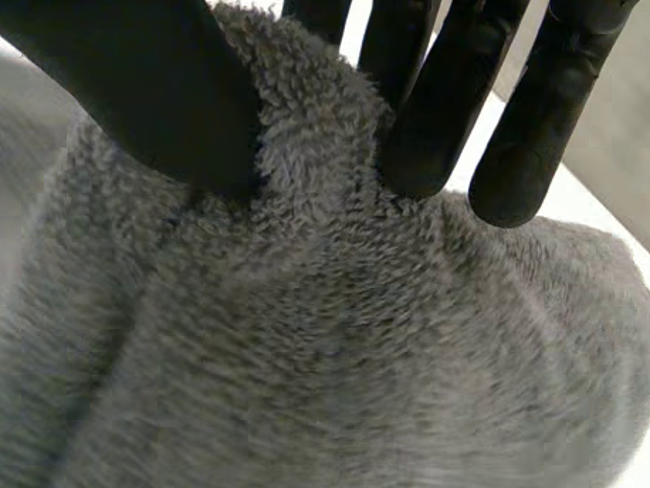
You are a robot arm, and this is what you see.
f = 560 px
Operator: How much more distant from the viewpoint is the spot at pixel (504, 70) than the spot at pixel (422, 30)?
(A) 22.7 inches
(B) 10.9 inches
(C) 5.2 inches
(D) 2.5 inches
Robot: (A)
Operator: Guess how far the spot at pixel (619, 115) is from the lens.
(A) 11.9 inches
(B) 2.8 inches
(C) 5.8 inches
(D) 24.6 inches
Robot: (D)
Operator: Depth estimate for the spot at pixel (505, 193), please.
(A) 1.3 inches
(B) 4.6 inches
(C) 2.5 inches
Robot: (B)
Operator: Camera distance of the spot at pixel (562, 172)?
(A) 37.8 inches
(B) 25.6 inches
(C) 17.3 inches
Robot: (B)
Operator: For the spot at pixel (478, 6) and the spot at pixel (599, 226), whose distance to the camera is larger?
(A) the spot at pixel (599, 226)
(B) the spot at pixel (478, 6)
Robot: (A)
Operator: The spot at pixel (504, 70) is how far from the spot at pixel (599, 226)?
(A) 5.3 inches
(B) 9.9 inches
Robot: (B)
